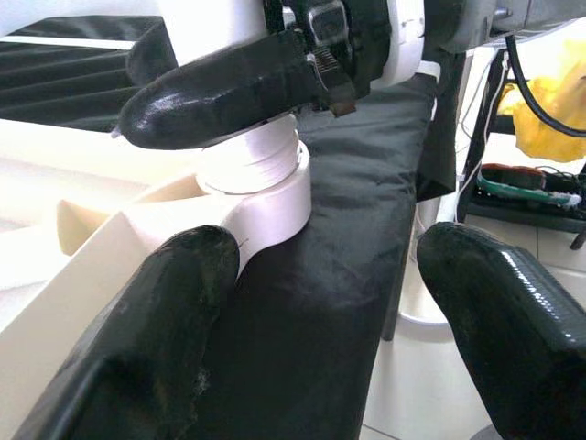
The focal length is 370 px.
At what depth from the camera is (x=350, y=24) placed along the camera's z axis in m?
0.11

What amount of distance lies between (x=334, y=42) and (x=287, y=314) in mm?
113

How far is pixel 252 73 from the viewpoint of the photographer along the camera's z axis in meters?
0.10

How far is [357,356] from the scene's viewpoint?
15.2cm

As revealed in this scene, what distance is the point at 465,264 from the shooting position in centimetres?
7.9

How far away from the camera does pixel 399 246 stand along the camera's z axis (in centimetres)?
19.2

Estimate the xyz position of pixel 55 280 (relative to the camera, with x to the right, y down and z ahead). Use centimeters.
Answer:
(-8.0, 2.0, 12.2)

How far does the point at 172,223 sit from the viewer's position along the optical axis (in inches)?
6.40

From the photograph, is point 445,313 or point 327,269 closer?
point 445,313

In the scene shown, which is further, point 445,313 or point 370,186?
point 370,186

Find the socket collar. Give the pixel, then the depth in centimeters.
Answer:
(261,174), 16.4 centimeters

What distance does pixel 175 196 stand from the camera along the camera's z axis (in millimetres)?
176

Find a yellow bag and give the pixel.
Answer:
[549,109]

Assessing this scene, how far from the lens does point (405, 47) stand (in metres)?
0.12

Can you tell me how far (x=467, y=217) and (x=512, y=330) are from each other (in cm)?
93.3

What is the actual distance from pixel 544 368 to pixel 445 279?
0.03 m

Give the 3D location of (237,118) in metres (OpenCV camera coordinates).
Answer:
(-0.017, -0.029, 0.107)

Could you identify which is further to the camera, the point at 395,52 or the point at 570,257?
the point at 570,257

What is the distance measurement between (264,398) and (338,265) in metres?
0.07
